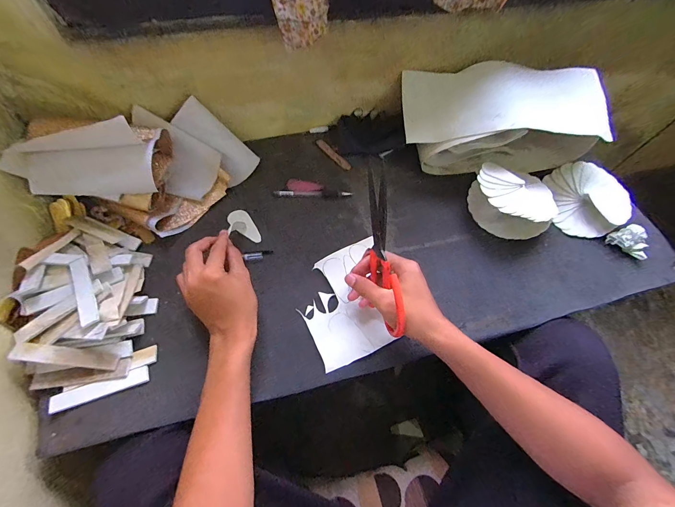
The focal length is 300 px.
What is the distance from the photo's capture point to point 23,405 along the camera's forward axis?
0.369 meters

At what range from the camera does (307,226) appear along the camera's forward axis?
19.73 inches

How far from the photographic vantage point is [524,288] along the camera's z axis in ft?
1.568

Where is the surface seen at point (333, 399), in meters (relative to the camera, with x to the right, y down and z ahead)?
(-0.010, 0.421, 0.878)

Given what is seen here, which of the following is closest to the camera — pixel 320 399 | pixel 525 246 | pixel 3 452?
pixel 3 452

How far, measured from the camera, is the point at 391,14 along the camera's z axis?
0.456 metres

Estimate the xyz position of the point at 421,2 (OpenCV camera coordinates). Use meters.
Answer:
(0.135, -0.403, 0.488)

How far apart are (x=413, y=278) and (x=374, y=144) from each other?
12.75 inches

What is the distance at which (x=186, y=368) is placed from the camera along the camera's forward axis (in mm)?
408

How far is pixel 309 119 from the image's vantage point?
0.577 m

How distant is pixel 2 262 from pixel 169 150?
10.09 inches

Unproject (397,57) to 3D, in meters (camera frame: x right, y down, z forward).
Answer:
(0.102, -0.332, 0.513)

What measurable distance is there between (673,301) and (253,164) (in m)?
1.349

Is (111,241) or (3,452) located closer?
(3,452)

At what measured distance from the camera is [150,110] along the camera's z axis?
0.477 meters

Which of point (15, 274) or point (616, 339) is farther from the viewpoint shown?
point (616, 339)

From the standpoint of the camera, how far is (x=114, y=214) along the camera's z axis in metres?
0.493

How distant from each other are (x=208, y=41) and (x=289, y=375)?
1.525ft

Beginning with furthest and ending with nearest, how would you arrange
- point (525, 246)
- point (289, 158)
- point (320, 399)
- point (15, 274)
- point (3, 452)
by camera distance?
point (320, 399) > point (289, 158) > point (525, 246) > point (15, 274) > point (3, 452)

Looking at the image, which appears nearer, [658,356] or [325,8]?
[325,8]

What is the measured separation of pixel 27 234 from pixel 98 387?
244mm

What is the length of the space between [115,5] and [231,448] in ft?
1.806

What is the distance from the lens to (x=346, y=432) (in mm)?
853
